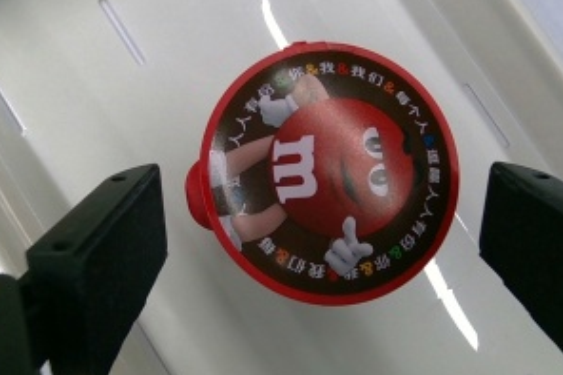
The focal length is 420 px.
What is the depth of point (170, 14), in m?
0.18
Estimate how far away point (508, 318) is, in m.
0.18
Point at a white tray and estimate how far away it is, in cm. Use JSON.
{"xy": [73, 37], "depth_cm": 17.4}
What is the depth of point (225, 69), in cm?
18.2
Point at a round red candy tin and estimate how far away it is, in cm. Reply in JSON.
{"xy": [322, 179], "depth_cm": 10.0}
